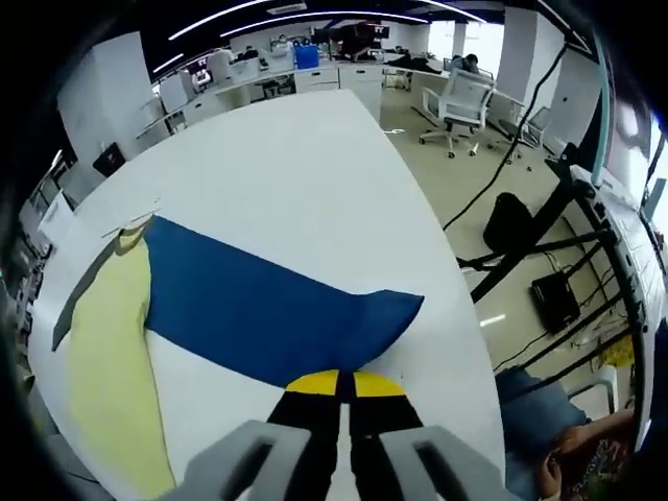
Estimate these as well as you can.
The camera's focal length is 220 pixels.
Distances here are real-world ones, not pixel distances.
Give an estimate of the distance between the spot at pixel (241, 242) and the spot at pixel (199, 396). 18.3 cm
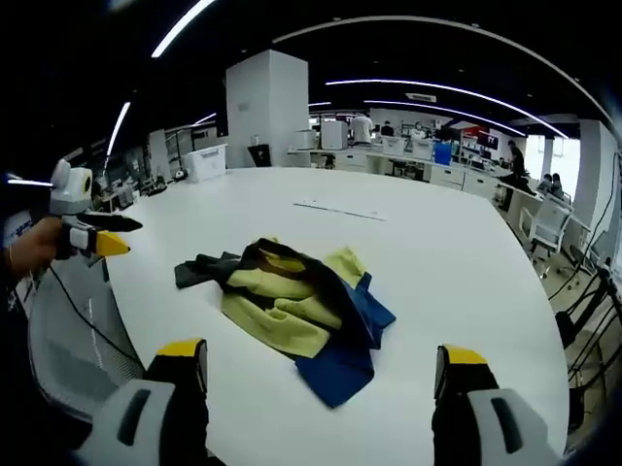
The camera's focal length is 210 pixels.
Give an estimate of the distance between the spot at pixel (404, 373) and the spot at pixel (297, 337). 12.9 cm
